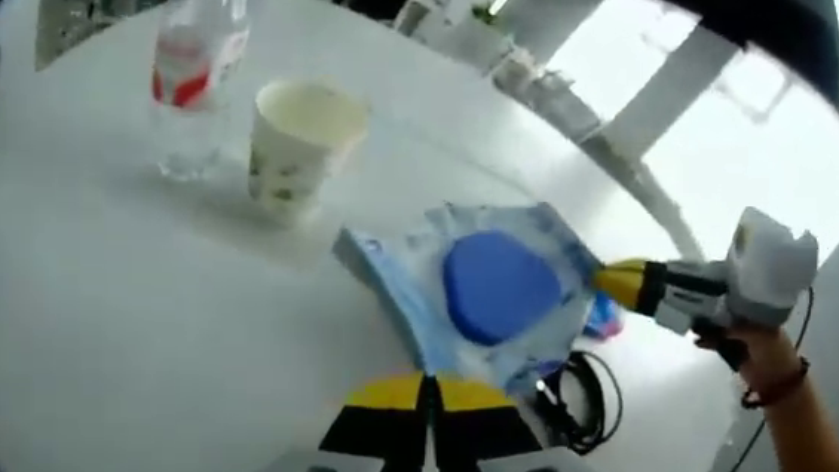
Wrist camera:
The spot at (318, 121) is 6 centimetres above the table.
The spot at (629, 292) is 10 centimetres above the table.
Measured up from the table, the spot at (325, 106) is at 7 centimetres.
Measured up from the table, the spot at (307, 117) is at 6 centimetres.
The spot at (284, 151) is 7 centimetres above the table.
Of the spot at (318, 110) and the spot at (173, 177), the spot at (173, 177) is lower.
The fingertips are 6 centimetres off the table.
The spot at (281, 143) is 7 centimetres above the table.
